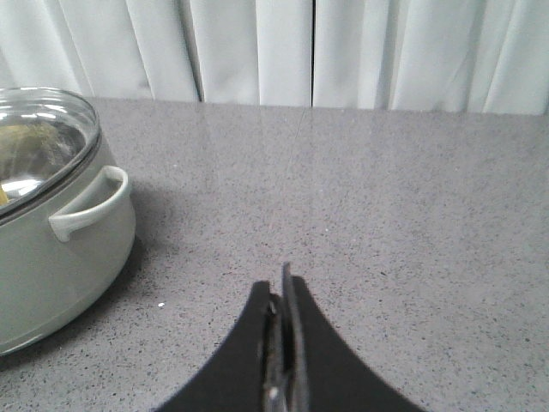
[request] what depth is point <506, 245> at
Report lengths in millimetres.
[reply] 433 millimetres
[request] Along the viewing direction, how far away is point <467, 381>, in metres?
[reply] 0.321 metres
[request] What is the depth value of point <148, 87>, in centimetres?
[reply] 75.1 centimetres
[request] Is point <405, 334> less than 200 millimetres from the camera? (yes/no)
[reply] no
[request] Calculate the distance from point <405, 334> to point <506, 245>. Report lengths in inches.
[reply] 6.4 inches
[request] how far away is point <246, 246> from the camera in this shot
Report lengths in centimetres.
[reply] 45.0 centimetres
